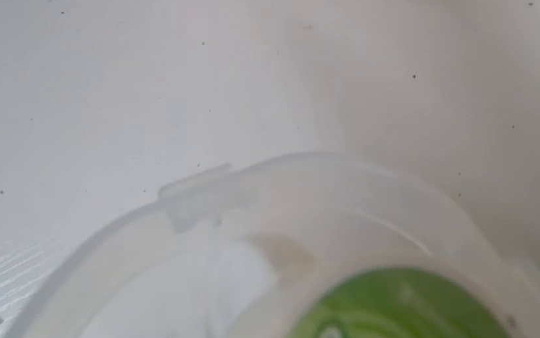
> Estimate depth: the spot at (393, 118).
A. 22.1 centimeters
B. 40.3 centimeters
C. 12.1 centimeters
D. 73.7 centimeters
A. 22.1 centimeters
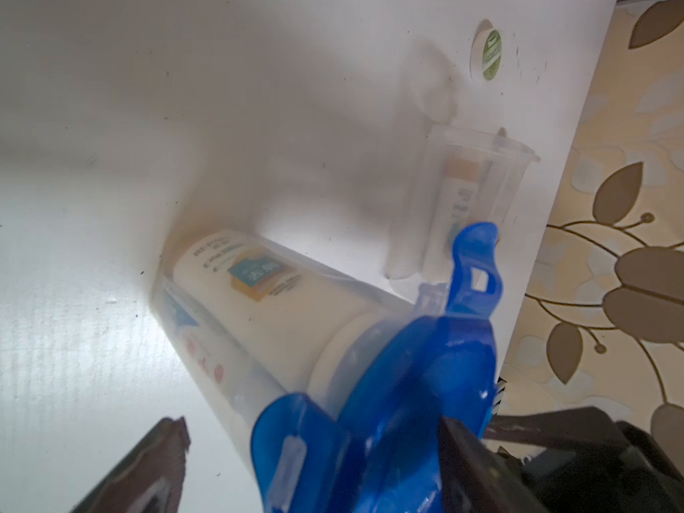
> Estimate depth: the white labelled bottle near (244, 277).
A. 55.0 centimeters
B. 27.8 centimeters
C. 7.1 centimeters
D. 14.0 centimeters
D. 14.0 centimeters
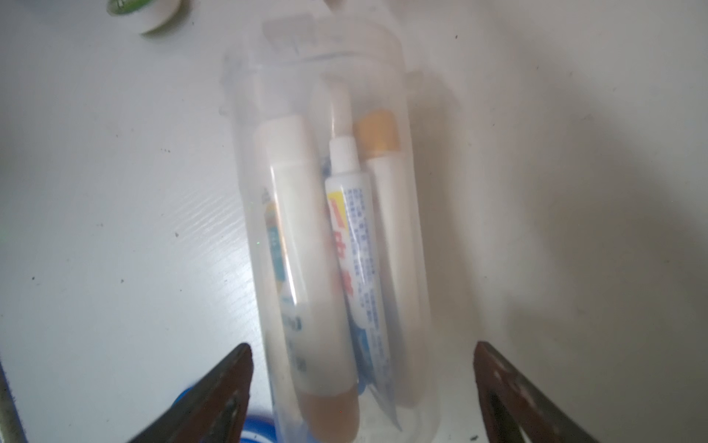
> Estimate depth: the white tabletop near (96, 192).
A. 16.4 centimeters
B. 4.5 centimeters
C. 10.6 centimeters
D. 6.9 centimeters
A. 16.4 centimeters
